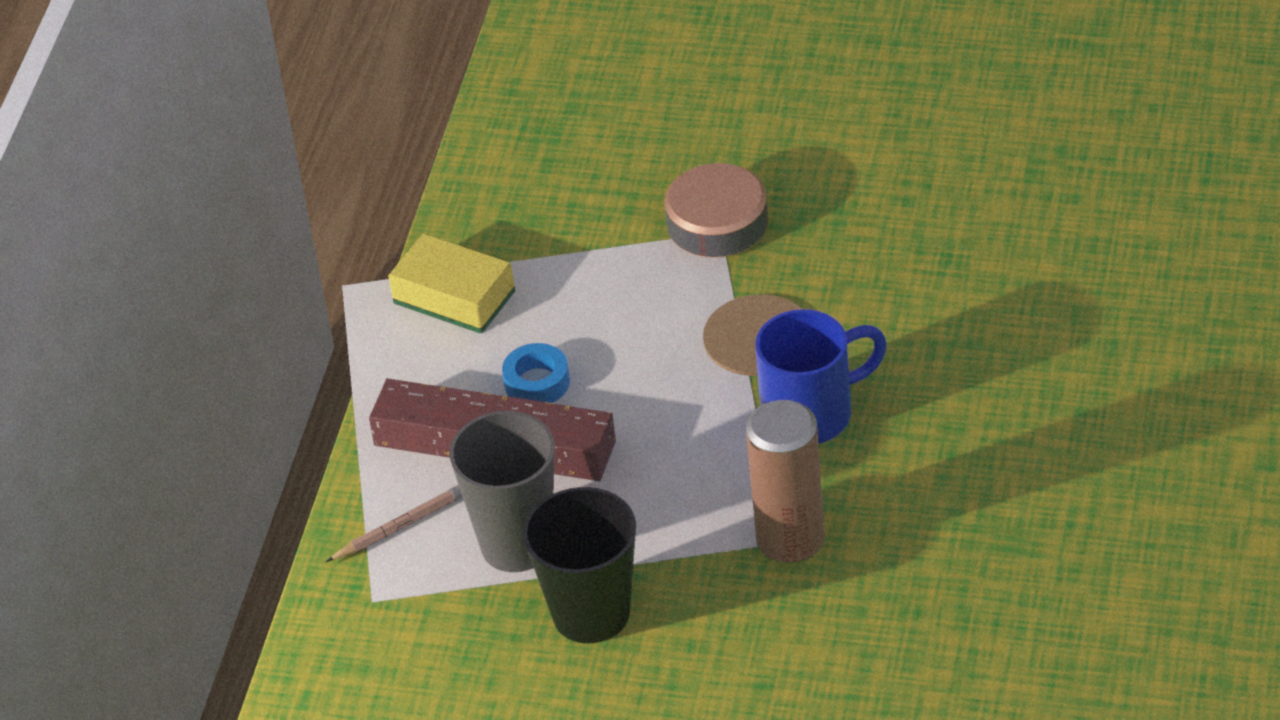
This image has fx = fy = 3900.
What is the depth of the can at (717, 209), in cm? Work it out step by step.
Actual size ≈ 8.3 cm
Edge pixels: (666, 214), (766, 205)
Size in the image = √((766 - 666)² + (214 - 205)²) = 100 px
Distance = focal length × actual size / size in the image = 3900 × 8.3 / 100 = 323.7 cm
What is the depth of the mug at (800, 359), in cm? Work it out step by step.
Actual size ≈ 8.3 cm
Edge pixels: (757, 336), (849, 386)
Size in the image = √((849 - 757)² + (386 - 336)²) = 105 px
Distance = focal length × actual size / size in the image = 3900 × 8.3 / 105 = 308.3 cm
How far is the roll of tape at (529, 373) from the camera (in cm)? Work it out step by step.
Actual size ≈ 5.3 cm
Edge pixels: (502, 373), (568, 373)
Size in the image = 568 - 502 = 66 px
Distance = focal length × actual size / size in the image = 3900 × 5.3 / 66 = 313.2 cm
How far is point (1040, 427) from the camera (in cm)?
306.5
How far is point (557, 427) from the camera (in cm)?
305.9
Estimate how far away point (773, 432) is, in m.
2.901
